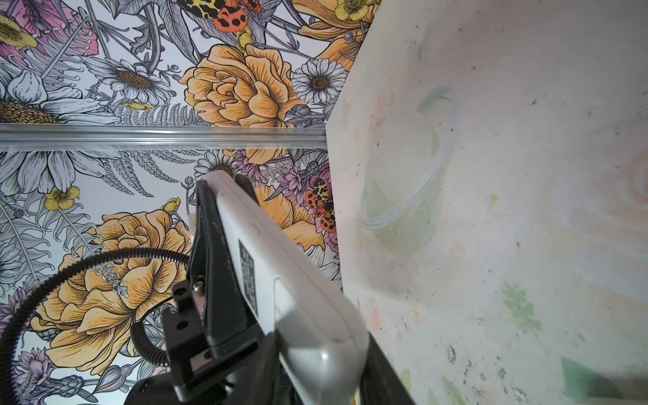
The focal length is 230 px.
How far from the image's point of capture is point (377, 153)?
38.5 cm

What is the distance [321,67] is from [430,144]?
1.005 feet

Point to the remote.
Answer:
[291,291]

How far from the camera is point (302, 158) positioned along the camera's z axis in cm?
68.7

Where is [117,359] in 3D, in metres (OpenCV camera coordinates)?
(-0.450, 0.304, 0.508)

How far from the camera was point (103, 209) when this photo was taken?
1.806 feet

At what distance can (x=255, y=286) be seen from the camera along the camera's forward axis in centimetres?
10.5

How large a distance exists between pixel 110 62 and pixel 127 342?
0.539 metres

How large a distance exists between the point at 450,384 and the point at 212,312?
0.919ft

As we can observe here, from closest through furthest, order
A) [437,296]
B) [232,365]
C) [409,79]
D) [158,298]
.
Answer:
[232,365] < [437,296] < [409,79] < [158,298]

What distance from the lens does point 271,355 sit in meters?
0.080

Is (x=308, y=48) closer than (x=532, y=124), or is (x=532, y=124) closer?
(x=532, y=124)

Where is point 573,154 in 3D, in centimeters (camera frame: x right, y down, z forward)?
(16.2, -3.6, 14.4)

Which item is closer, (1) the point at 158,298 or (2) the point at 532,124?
(2) the point at 532,124

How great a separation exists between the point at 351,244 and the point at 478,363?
326 millimetres

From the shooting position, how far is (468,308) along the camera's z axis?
0.227 metres

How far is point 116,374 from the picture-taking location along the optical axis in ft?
1.653

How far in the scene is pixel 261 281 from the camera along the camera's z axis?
0.319 feet
